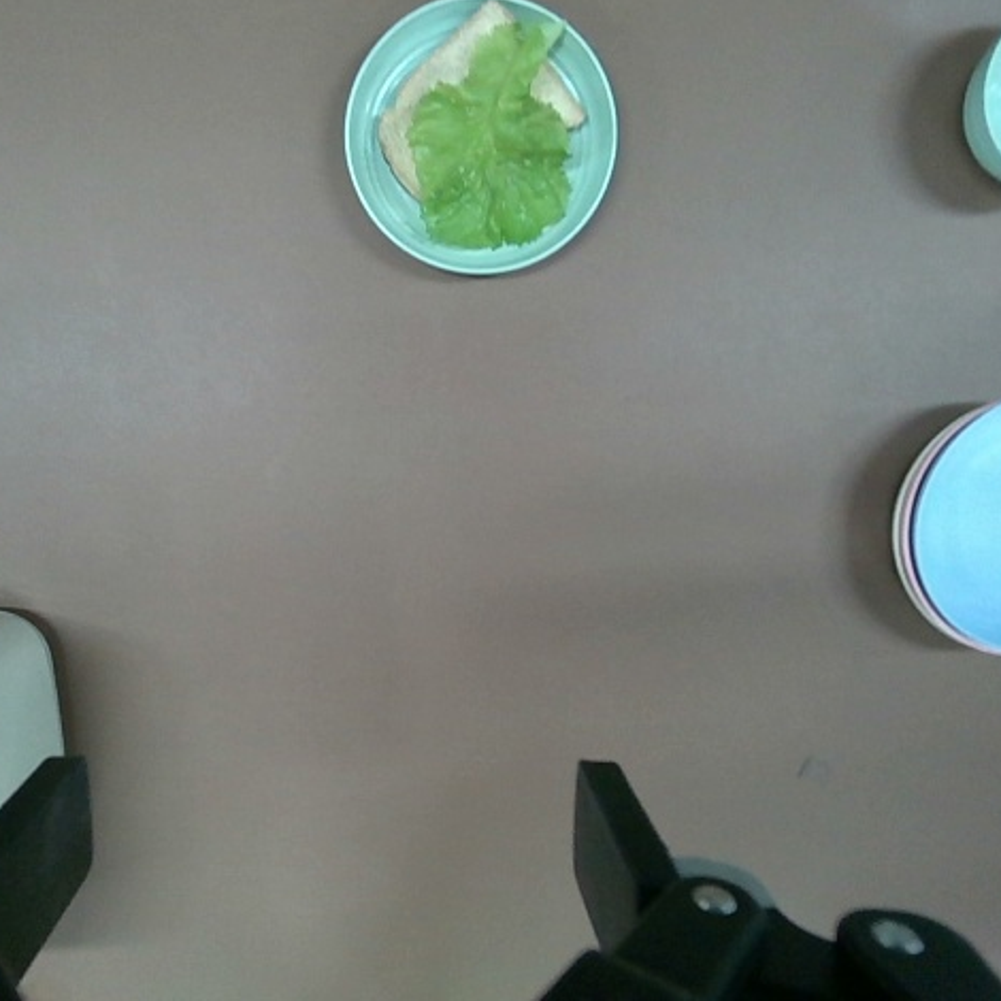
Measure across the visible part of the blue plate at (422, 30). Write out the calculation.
Physical size ≈ 19.6 cm
Edge pixels: (346, 134), (616, 134)
Apparent size = 616 - 346 = 270 px
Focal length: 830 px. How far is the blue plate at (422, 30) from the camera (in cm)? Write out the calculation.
Distance = focal length * physical size / apparent size = 830 * 19.6 / 270 = 60.3 cm
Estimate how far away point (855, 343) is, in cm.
63.3
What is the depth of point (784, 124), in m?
0.61
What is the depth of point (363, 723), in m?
0.67
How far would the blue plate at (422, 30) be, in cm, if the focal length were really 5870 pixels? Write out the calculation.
Distance = focal length * physical size / apparent size = 5870 * 19.6 / 270 = 426.1 cm
